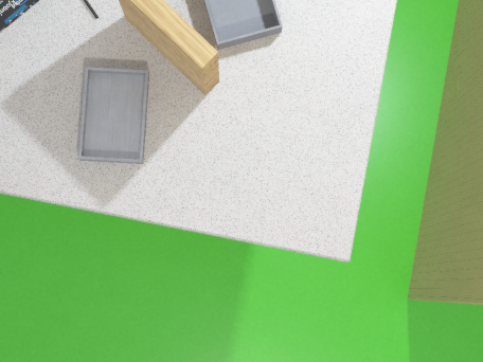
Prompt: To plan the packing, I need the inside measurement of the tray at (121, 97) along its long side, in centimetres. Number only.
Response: 11.5

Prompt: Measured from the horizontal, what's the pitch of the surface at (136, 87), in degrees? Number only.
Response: 0

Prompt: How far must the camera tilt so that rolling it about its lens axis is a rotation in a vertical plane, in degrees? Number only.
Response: 83

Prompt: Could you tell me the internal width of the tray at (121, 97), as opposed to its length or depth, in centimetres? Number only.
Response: 7.5

